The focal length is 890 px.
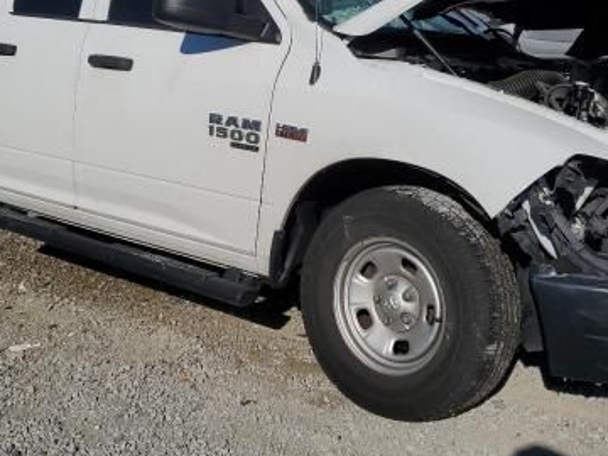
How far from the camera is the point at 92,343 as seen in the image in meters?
4.52

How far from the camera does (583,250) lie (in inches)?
129

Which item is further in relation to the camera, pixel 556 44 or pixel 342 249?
pixel 556 44

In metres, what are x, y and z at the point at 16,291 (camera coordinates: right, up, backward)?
(-1.69, -0.37, -5.25)

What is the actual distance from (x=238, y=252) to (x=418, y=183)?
34.2 inches

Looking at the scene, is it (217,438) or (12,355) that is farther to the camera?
(12,355)

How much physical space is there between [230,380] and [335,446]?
28.8 inches

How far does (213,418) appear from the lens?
380 cm

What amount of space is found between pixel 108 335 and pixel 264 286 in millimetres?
1037

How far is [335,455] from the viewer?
11.5 ft

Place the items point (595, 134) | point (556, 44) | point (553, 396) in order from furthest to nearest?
point (556, 44)
point (553, 396)
point (595, 134)

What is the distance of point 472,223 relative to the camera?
3369mm

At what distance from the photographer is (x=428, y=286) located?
350 cm

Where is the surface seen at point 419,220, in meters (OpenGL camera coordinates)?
(0.44, 0.03, -3.41)

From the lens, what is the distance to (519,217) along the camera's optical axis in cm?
328

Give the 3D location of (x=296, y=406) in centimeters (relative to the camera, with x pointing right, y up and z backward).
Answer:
(-3, -76, -388)

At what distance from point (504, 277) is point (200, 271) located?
148cm

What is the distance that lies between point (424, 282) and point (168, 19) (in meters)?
1.47

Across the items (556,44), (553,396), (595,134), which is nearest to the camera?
(595,134)

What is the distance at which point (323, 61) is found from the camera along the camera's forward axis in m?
3.63

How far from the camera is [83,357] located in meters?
4.37

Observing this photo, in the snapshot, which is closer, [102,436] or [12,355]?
[102,436]

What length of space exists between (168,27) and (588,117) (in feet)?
6.30
